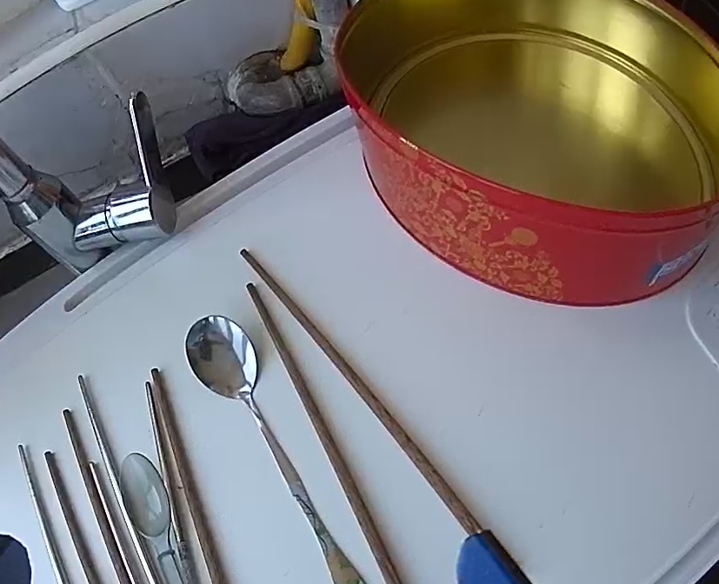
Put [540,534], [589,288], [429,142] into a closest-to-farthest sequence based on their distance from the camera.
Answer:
[540,534] → [589,288] → [429,142]

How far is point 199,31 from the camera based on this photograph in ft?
1.27

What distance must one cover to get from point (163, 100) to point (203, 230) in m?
0.15

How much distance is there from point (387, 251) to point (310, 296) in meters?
0.06

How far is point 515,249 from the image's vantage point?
26.9cm

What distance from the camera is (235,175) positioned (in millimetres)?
382

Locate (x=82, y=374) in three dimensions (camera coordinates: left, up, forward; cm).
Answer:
(18.3, -5.1, 31.6)

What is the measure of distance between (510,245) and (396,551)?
0.16 meters

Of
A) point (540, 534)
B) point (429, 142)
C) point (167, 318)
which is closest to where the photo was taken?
point (540, 534)

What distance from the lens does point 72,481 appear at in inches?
10.97

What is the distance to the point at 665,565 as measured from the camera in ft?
0.72

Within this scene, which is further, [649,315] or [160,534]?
[649,315]

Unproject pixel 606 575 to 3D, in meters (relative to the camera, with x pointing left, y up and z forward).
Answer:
(-0.134, -0.132, 0.222)

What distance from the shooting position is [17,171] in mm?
286

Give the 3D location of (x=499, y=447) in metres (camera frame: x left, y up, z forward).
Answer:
(-0.075, -0.077, 0.262)

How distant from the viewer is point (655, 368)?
272 mm

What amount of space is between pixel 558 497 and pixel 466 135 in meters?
0.24

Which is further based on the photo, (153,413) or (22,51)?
(22,51)

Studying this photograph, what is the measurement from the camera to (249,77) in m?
0.44

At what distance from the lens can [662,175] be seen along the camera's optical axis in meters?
0.33

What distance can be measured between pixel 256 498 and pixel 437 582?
10.6 centimetres

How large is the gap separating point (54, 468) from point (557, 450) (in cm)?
30.1

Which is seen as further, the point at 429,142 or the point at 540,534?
the point at 429,142
